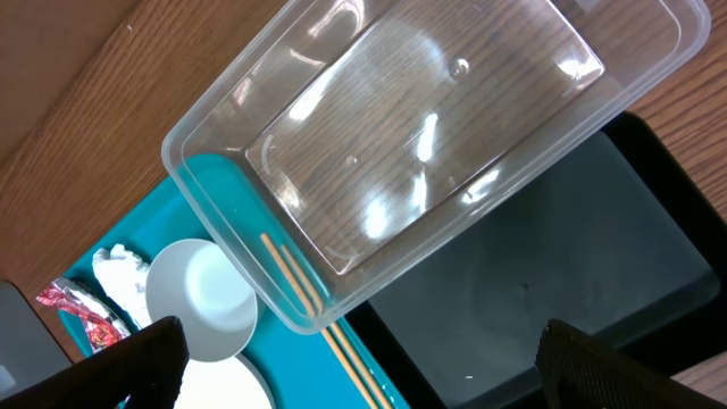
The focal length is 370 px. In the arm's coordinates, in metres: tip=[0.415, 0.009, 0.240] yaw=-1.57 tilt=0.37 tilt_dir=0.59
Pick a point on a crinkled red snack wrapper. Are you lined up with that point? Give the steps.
Crinkled red snack wrapper: at (64, 295)
Where the gripper would land: (418, 210)
Gap right in the image ≈ -0.372 m
Gap up in the image ≈ -0.104 m
Image right, in the arm's axes = (cos(yaw), sin(yaw)) = (cos(-1.57), sin(-1.57)) = (0.001, -1.000)
Image up, in the arm's axes = (-sin(yaw), cos(yaw)) = (1.000, 0.001)
Move = gap right · image right + gap up · image up = -0.372 · (0.001, -1.000) + (-0.104) · (1.000, 0.001) = (-0.104, 0.372) m
Goal = tip + move = (0.415, 0.009) + (-0.104, 0.372) = (0.311, 0.381) m
Length of the move = √((-0.104)² + 0.372²) = 0.386 m
Lined up (within 0.02 m)? 0.386 ≥ 0.02, so no
